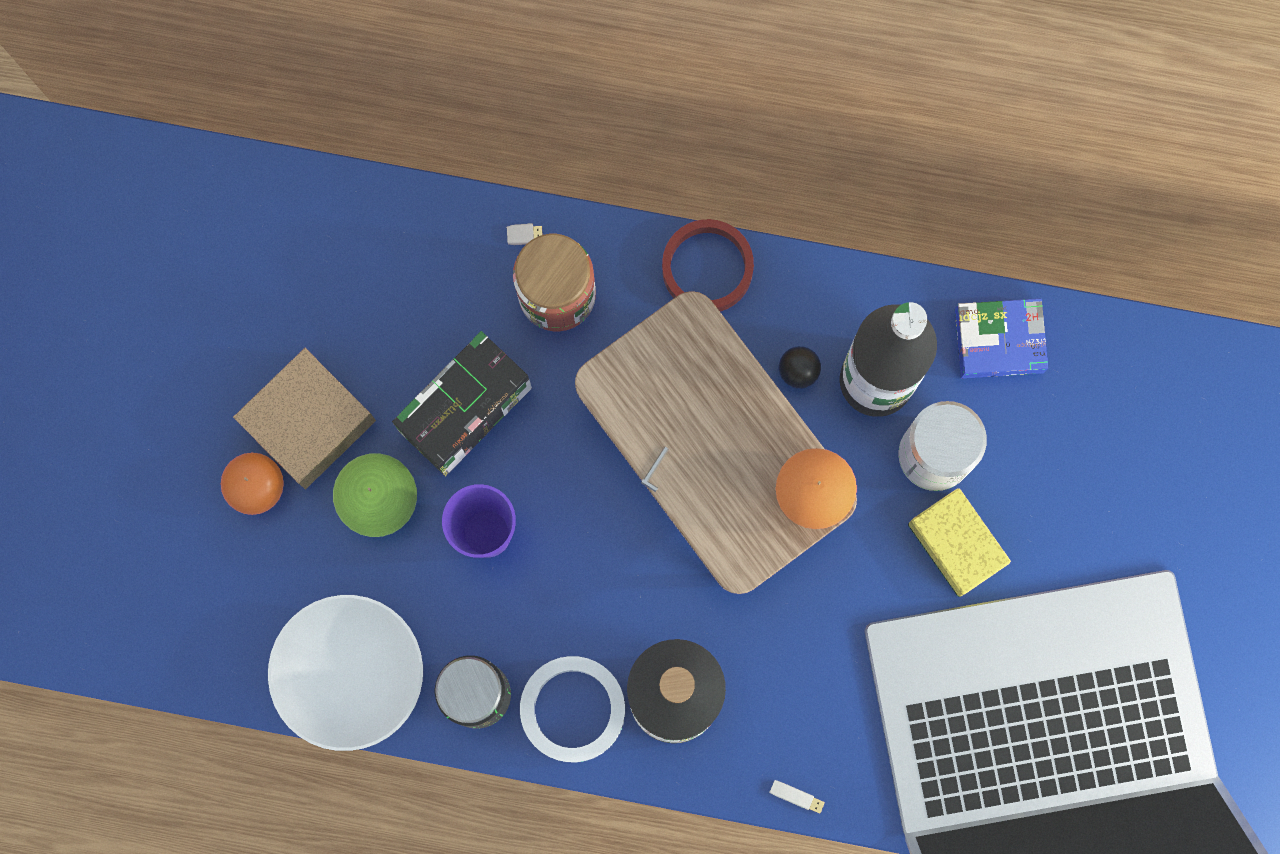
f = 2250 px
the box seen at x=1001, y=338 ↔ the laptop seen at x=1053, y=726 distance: 1.3 feet
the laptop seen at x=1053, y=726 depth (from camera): 7.3 feet
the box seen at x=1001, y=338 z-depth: 7.4 feet
